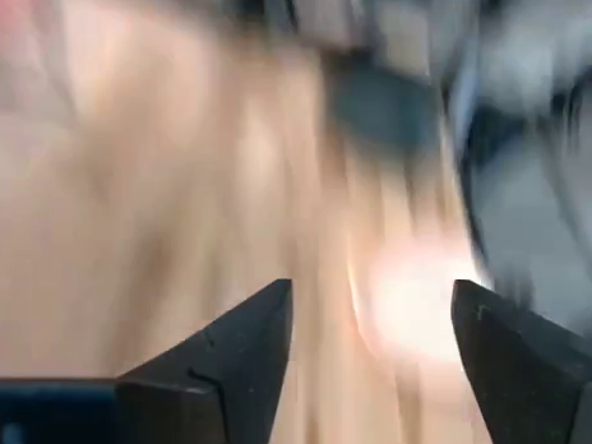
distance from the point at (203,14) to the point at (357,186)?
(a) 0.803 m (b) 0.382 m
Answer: b
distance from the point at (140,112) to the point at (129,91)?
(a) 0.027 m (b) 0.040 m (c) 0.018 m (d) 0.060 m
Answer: b
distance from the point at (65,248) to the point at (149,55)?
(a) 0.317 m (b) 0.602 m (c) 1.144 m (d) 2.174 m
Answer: a
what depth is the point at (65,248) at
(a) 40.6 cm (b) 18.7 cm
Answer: a
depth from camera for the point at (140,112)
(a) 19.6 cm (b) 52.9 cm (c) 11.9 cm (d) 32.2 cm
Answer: b
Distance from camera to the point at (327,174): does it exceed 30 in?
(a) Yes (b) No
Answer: b
